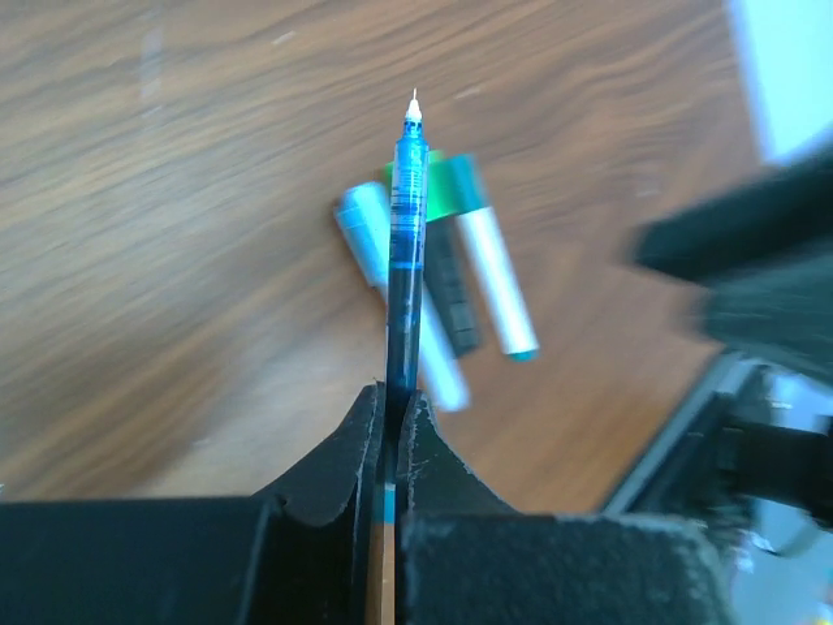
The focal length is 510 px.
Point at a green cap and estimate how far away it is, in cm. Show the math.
Position in the image: (473, 198)
Edges: (459, 155), (475, 210)
Span in the image = √((475 − 459)² + (210 − 155)²) = 57 px
Physical span ≈ 3.0 cm
Depth = focal length × physical span ÷ span in the image = 510 × 3.0 ÷ 57 = 26.8 cm
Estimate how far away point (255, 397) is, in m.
0.21
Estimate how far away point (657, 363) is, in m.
0.40
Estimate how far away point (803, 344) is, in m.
0.12
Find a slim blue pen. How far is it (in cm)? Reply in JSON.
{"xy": [409, 185], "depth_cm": 12.8}
